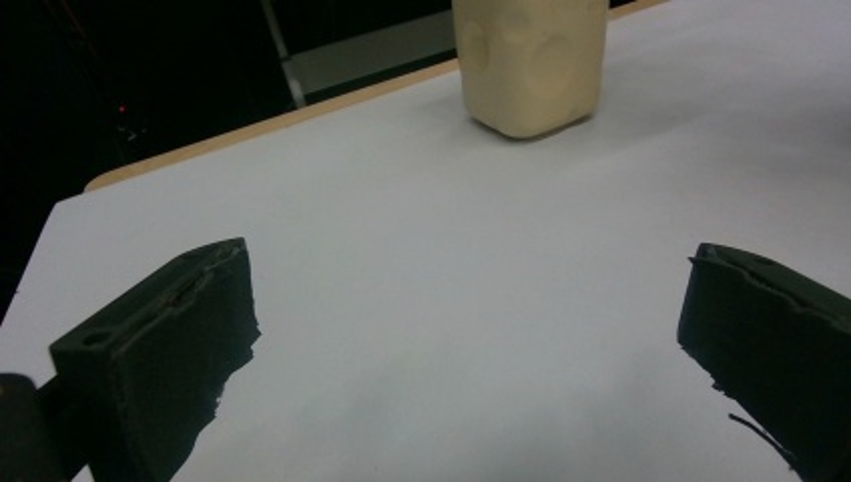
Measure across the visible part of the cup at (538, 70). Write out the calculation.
Real size ≈ 9.7 cm
Opposite edges: (460, 70), (601, 70)
Size in the image = 601 − 460 = 141 px
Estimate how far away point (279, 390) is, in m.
0.18
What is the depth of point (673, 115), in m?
0.31
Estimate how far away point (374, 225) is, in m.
0.26
